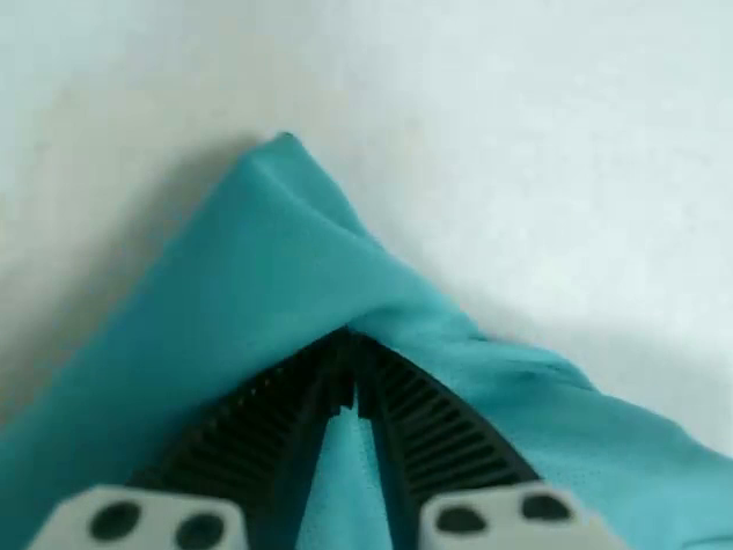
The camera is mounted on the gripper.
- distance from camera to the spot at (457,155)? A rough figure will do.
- Depth: 6 in.
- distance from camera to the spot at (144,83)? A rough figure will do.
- Depth: 5 in.
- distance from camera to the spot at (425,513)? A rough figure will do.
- Depth: 3 in.
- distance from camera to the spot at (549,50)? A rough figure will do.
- Depth: 6 in.
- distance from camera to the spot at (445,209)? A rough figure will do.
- Depth: 6 in.
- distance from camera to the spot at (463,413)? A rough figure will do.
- Depth: 4 in.
